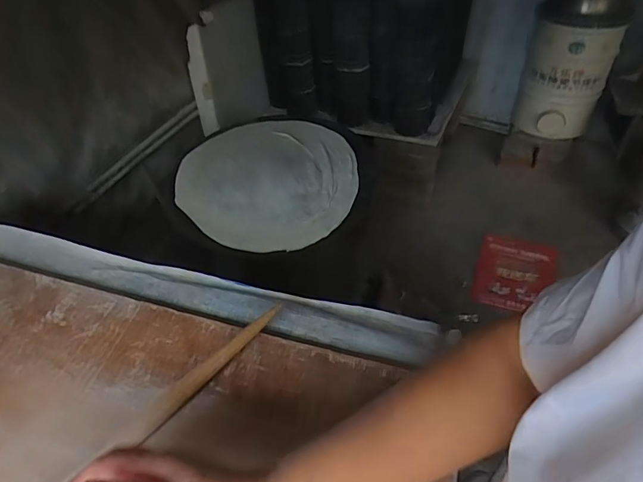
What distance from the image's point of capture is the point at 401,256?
126.4cm

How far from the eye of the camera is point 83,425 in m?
0.39

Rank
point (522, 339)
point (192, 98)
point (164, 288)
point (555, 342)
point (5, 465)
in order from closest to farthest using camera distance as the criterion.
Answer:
point (555, 342) → point (522, 339) → point (5, 465) → point (164, 288) → point (192, 98)

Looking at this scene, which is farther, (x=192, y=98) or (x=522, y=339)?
(x=192, y=98)

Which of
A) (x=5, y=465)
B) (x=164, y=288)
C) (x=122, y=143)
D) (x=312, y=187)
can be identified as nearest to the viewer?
(x=5, y=465)

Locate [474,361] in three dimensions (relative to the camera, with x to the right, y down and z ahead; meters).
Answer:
(0.108, 0.085, 0.311)

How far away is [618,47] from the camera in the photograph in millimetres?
1235

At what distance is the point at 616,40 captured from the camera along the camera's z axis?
1217mm

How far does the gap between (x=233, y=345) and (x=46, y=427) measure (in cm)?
17.6

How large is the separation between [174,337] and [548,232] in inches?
58.69

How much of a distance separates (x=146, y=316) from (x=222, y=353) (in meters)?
0.12

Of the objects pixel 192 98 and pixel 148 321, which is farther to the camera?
pixel 192 98

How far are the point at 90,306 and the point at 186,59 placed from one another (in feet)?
2.61

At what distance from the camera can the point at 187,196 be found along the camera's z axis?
781 mm

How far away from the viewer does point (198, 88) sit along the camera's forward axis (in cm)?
111.9

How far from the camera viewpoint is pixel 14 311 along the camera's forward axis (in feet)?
1.61

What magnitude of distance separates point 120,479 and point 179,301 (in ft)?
0.84

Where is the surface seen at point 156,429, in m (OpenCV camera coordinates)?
(-0.144, 0.164, 0.384)

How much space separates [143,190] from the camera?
42.20 inches

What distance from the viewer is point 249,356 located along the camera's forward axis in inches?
17.20

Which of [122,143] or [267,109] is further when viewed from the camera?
[267,109]

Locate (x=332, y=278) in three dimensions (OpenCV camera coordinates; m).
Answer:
(0.026, 0.087, 1.034)

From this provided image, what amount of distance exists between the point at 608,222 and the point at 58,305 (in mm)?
1516
